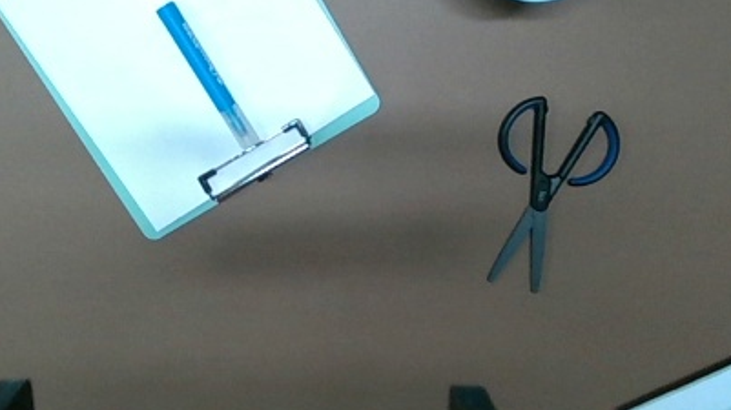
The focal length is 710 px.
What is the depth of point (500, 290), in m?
0.596
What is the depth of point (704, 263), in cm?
59.2
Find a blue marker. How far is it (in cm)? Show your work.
Pixel: (170, 15)
Endpoints: (163, 5), (253, 147)
Size in pixels = √((253 - 163)² + (147 - 5)²) = 168 px
Physical size ≈ 13.0 cm
Depth = focal length · physical size / size in pixels = 710 · 13.0 / 168 = 54.9 cm
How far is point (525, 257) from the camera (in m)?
0.590
